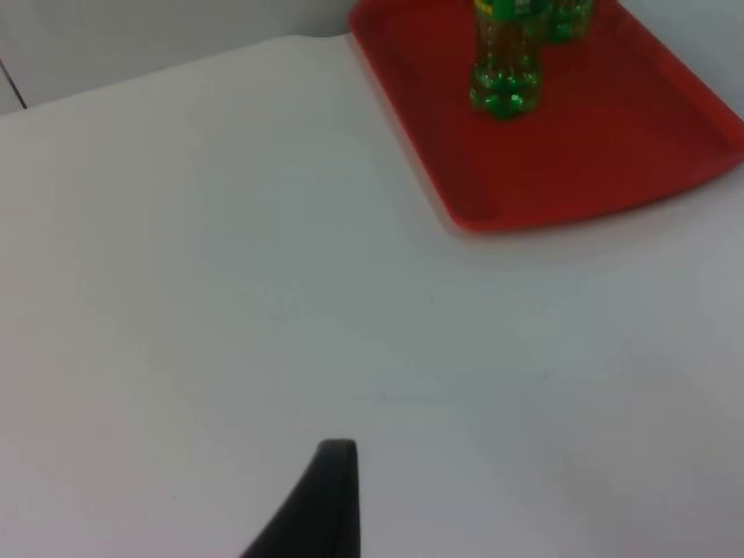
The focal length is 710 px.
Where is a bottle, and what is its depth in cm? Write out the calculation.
Position in the image: (509, 26)
Opposite edges: (476, 56), (539, 60)
Span in the image = √((539 - 476)² + (60 - 56)²) = 63 px
Physical span ≈ 5.2 cm
Depth = focal length × physical span / span in the image = 710 × 5.2 / 63 = 58.6 cm
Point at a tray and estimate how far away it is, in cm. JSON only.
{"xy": [626, 133], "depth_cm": 60.1}
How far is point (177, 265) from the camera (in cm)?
54.4
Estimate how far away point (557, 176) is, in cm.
57.4
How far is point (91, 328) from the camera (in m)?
0.510
